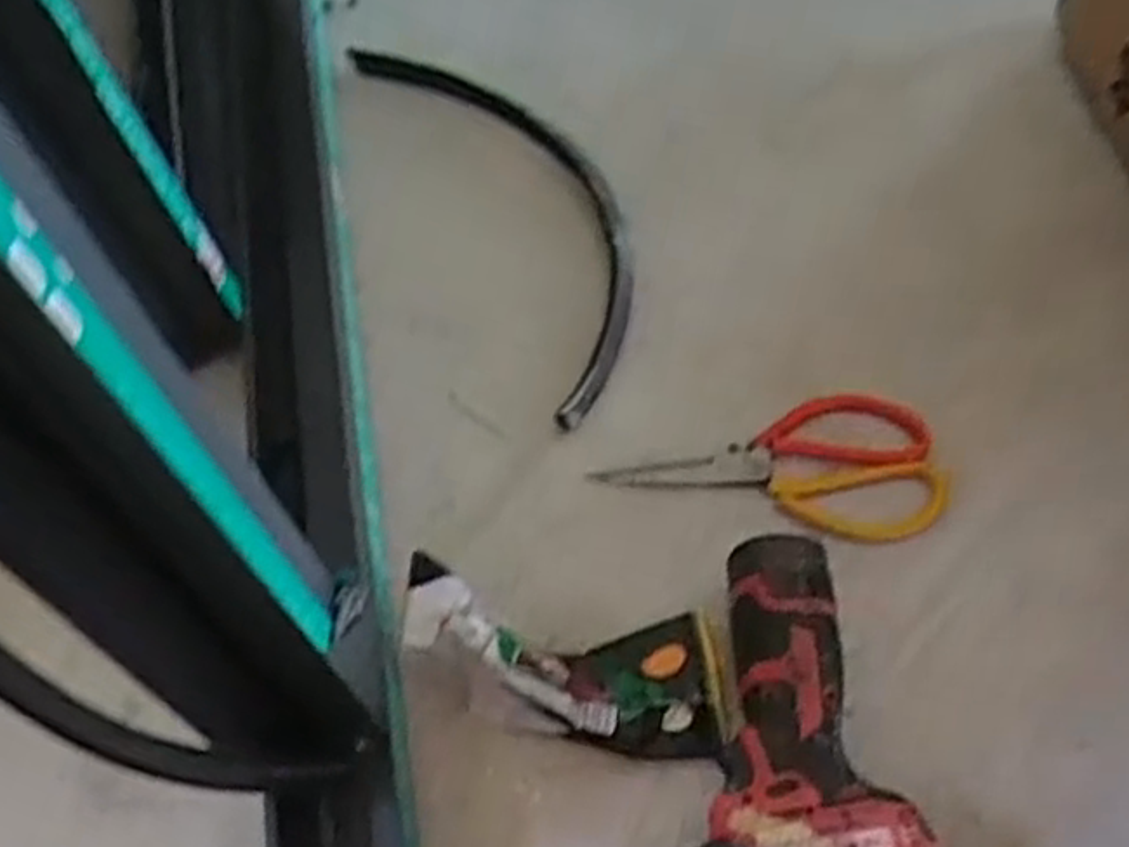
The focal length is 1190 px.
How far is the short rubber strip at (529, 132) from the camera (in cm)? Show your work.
Edge pixels: (352, 47), (573, 431)
Actual size ≈ 30.0 cm
Apparent size = √((573 − 352)² + (431 − 47)²) = 443 px
Distance = focal length × actual size / apparent size = 1190 × 30.0 / 443 = 80.6 cm
